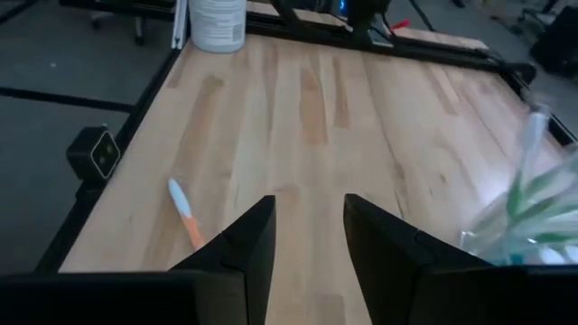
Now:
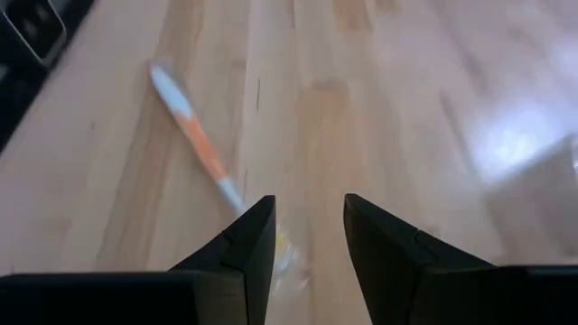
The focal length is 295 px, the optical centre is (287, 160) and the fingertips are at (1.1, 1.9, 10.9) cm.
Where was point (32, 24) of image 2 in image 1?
[103, 157]
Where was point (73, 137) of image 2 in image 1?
[118, 227]
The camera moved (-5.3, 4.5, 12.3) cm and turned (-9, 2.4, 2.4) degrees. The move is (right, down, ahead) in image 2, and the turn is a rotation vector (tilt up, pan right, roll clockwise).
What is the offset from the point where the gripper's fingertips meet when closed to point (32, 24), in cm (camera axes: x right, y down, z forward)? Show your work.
Match in image 1: (103, 157)
Lens distortion: small
With the camera's turn undone = (103, 157) rotated by (9, -2.4, -2.4) degrees = (82, 118)
Parallax in y = 118 - 24 = 94 px
Pixels from centre = 118 - 160 = -42 px
Depth = (focal length · move down - pixels from centre · move ahead) / parallax = (295 · 4.5 - (-42) · 12.3) / 94 = (1327.5 - (-516.6)) / 94 = 1844.1 / 94 = 19.6 cm
Right of the camera ≈ -17.2 cm
Down from the camera ≈ -9.2 cm
Offset = (right, down, depth) - fingertips = (-17.2, -9.2, 19.6) - (1.1, 1.9, 10.9) = (-18.3, -11.1, 8.7) cm
Between the fingers? no
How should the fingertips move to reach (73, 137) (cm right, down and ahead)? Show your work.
Match in image 1: (118, 227)
Lens distortion: small
With the camera's turn undone = (118, 227) rotated by (9, -2.4, -2.4) degrees = (108, 188)
Parallax in y = 188 - 137 = 51 px
Pixels from centre = 188 - 160 = 28 px
Depth = (focal length · move down - pixels from centre · move ahead) / parallax = (295 · 4.5 - 28 · 12.3) / 51 = (1327.5 - 344.4) / 51 = 983.1 / 51 = 19.3 cm
Right of the camera ≈ -14.2 cm
Down from the camera ≈ -1.5 cm
Offset = (right, down, depth) - fingertips = (-14.2, -1.5, 19.3) - (1.1, 1.9, 10.9) = (-15.3, -3.4, 8.4) cm
Between the fingers? no
